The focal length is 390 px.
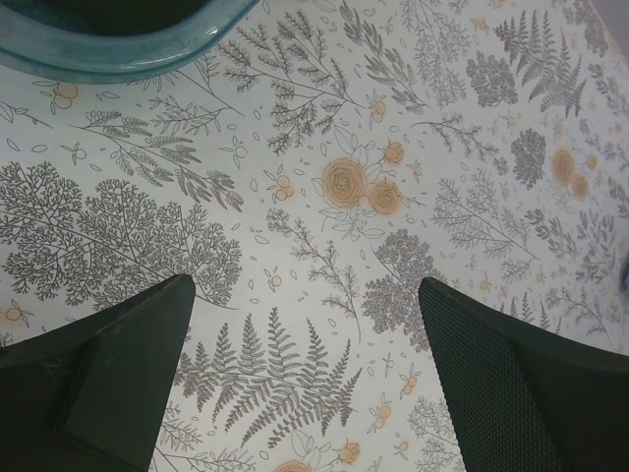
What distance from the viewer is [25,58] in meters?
0.143

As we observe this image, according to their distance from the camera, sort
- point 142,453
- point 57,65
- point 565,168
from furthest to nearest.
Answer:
point 565,168 > point 57,65 > point 142,453

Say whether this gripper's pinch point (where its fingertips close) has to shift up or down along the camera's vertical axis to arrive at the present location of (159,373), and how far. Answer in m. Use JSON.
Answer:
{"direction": "down", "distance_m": 0.023}

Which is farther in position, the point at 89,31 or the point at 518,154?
the point at 518,154

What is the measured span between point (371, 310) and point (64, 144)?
24.4 cm

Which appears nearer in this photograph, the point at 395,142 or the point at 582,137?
the point at 395,142

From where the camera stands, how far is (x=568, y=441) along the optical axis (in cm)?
6.5

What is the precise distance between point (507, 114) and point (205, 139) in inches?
11.93

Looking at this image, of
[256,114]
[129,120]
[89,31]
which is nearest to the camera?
[89,31]

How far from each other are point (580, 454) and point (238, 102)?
0.836 feet

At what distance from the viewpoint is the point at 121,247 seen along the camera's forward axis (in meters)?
0.234

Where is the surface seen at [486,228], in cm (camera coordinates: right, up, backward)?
(17.5, 1.1, -37.5)

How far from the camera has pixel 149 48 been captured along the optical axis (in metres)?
0.162

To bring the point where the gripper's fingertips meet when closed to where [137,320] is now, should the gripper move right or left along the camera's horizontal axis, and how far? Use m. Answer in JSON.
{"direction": "left", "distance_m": 0.044}

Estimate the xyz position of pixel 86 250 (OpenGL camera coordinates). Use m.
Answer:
(-0.130, -0.006, -0.226)

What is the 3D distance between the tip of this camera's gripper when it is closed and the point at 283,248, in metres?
0.134

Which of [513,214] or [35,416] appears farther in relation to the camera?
[513,214]

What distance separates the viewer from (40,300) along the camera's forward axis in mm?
217

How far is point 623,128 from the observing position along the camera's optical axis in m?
0.478

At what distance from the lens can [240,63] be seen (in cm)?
26.2

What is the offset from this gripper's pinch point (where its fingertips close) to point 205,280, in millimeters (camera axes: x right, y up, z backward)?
(-66, -10, -109)

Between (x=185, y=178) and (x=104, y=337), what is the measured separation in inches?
6.97

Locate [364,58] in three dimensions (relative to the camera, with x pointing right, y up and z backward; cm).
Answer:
(4.6, 14.4, -30.6)

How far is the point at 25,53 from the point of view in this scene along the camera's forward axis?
14.3 centimetres

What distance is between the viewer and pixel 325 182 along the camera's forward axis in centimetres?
29.5

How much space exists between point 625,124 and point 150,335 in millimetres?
605

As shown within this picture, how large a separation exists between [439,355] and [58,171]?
0.726 feet
